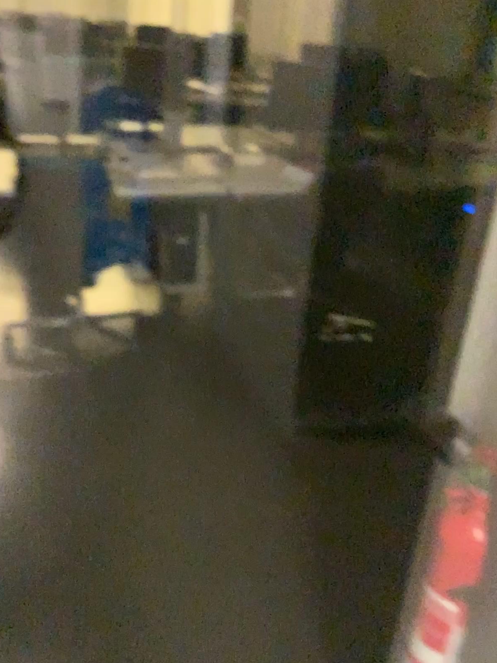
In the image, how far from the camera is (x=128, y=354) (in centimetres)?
317

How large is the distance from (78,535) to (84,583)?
0.64ft

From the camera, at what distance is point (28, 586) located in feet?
6.05

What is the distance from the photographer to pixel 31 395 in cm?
276

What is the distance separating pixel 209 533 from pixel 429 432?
856mm

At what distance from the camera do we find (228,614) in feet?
5.98

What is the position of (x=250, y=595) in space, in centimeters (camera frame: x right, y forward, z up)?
(1, 190, -73)

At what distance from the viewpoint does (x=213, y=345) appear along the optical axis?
3383 millimetres

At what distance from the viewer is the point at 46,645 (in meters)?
1.68

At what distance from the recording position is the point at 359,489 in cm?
241

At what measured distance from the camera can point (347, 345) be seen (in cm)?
352

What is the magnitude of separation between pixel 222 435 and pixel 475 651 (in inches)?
67.1

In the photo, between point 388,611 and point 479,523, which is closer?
point 479,523

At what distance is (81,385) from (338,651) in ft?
5.12

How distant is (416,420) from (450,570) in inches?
75.7

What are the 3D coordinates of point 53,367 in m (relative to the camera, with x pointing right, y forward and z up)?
(-0.85, 2.98, -0.16)

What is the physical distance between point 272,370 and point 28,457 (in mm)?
1222

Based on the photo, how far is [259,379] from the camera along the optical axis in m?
3.10

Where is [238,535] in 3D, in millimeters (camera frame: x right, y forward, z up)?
(-32, 2116, -633)
